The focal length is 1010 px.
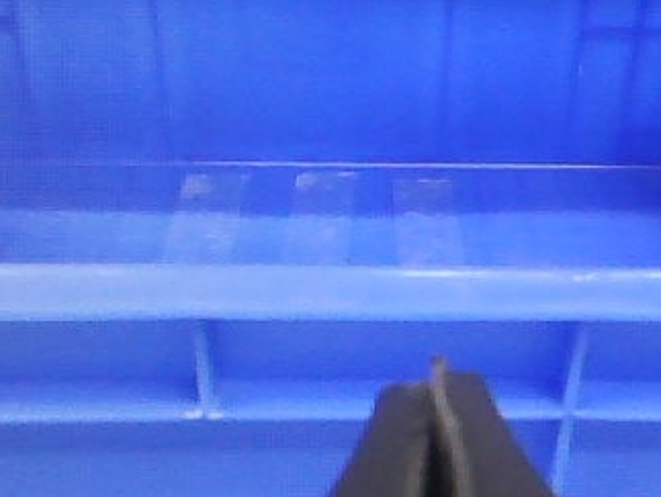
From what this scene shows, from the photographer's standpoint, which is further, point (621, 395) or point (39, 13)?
point (39, 13)

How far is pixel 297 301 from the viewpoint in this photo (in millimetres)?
175

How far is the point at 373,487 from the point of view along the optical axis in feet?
0.294

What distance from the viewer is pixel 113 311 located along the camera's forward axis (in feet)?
0.574

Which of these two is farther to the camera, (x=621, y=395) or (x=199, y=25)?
(x=199, y=25)

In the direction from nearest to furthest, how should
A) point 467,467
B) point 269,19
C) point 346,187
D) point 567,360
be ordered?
1. point 467,467
2. point 567,360
3. point 269,19
4. point 346,187

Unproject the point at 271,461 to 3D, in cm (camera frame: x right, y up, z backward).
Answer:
(-1.1, -4.2, -20.5)

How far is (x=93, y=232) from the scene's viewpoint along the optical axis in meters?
0.472

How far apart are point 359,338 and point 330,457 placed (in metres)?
0.032

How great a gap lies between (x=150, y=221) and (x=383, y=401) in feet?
1.251

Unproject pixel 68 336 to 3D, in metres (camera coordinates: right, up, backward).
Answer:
(-0.046, -0.015, -0.186)

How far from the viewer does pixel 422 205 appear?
48.6cm

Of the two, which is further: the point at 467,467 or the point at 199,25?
the point at 199,25

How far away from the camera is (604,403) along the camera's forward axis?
7.48 inches

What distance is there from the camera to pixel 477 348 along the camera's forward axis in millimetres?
185

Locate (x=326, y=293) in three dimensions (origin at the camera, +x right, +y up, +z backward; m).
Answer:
(-0.001, -0.008, -0.177)

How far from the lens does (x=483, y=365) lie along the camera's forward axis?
18.8cm

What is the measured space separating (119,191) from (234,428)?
1.032ft

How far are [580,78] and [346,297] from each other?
1.118 feet

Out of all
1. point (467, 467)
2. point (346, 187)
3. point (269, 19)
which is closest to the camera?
point (467, 467)

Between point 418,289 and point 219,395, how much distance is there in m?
0.043

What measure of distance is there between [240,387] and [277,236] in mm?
278

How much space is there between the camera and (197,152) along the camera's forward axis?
51.2cm
